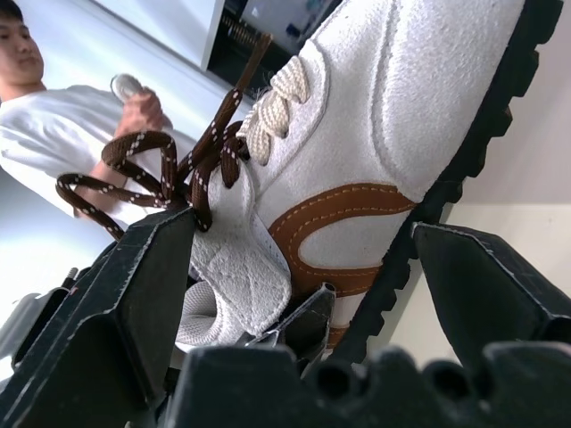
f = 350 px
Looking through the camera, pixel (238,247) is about 11.0cm away.
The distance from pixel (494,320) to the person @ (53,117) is 107.5cm.
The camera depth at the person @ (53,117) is 89.7cm.
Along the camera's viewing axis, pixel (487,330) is 7.2cm out.
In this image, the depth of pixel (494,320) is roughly 7.0cm.
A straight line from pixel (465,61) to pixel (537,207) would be 21.3cm long.
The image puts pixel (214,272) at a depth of 11.3cm.
